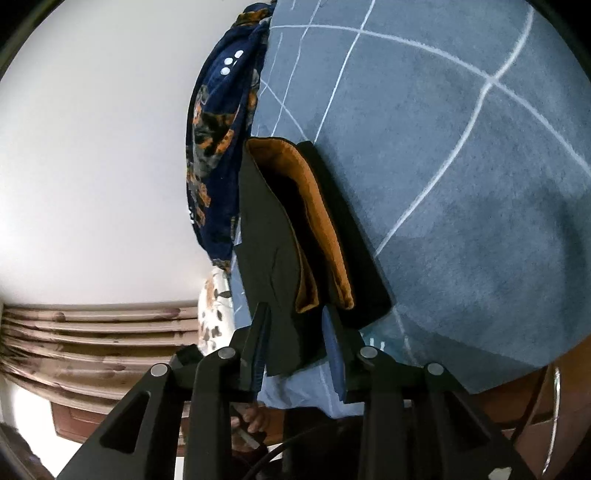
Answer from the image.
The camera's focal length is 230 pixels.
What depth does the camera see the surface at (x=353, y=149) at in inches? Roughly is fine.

Approximately 6 in.

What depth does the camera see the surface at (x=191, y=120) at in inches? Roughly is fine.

Approximately 20 in.

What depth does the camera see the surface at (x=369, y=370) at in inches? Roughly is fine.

Approximately 3 in.

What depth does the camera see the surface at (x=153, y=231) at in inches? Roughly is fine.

Approximately 33 in.

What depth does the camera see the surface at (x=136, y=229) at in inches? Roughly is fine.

Approximately 31 in.

